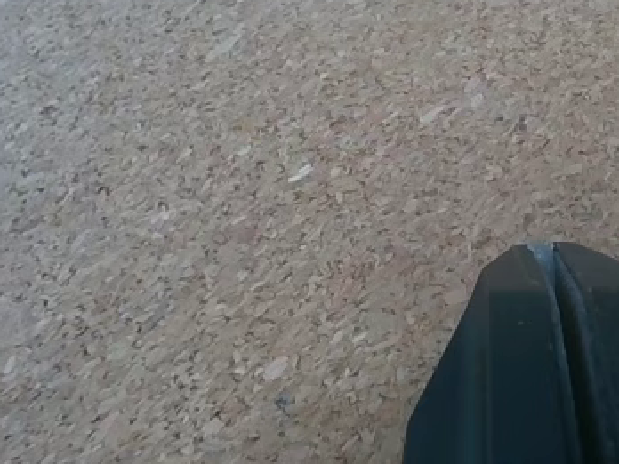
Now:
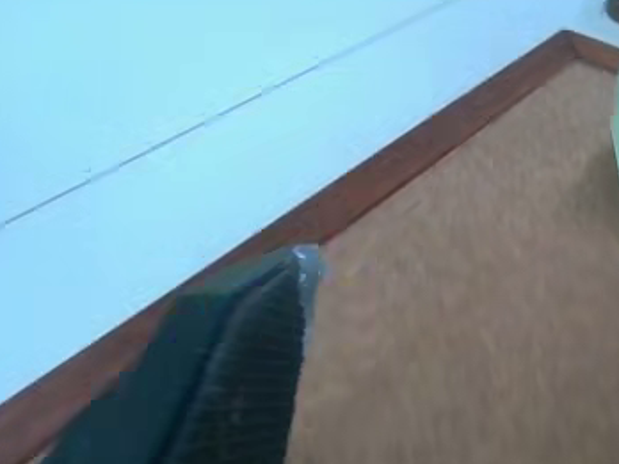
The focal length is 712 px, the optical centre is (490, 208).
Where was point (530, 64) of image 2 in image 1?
out of view
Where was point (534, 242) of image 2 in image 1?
out of view
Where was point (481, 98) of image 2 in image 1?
out of view
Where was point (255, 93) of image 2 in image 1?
out of view
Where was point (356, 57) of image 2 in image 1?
out of view
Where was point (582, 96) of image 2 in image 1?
out of view
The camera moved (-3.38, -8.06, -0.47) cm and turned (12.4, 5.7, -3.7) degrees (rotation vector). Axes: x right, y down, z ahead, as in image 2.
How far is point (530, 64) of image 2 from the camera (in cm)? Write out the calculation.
In image 1: out of view, so can't triangulate
Estimated depth ≈ 30.2 cm
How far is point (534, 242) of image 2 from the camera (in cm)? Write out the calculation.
In image 1: out of view, so can't triangulate
Estimated depth ≈ 22.3 cm
